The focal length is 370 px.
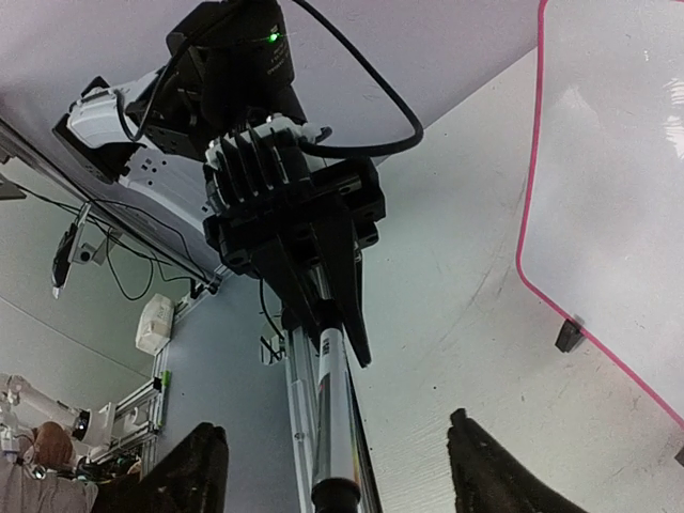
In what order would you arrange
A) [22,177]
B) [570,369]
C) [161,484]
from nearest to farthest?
[161,484]
[570,369]
[22,177]

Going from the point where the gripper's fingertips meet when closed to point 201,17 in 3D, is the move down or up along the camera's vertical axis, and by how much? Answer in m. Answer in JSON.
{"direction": "up", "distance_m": 0.194}

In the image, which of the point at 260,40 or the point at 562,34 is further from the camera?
the point at 562,34

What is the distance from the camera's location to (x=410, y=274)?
0.492m

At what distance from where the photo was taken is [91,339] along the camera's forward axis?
4.895 ft

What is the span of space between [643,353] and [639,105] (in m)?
0.184

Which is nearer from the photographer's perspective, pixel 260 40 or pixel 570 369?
pixel 260 40

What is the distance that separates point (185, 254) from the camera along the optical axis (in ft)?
2.582

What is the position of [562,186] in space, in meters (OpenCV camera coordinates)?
(0.190, -0.058, 0.263)

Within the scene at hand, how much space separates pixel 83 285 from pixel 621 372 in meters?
1.791

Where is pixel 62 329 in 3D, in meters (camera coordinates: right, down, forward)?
(-1.301, 0.349, 1.407)

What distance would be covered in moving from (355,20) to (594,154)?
0.474 meters

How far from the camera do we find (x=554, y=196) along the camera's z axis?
10.84 inches

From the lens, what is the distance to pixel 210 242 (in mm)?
196

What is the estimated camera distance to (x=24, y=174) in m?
0.639

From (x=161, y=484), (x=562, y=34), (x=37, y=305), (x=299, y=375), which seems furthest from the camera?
(x=37, y=305)

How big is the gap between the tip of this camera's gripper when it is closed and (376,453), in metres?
0.334

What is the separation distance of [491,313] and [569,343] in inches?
4.29

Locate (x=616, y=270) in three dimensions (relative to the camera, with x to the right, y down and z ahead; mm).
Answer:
(219, 11, 229)

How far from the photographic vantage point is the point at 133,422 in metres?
0.783

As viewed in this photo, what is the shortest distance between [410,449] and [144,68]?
0.690 meters

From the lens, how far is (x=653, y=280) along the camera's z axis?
195mm

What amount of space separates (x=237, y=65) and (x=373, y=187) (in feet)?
0.337

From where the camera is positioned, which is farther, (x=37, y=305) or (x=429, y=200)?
(x=37, y=305)

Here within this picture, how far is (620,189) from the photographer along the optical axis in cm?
20.8

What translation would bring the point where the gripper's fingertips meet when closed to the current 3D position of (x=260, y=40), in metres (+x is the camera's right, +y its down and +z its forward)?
(-0.042, -0.167, 0.077)

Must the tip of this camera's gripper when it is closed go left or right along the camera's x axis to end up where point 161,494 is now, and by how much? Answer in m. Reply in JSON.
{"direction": "left", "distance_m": 0.038}
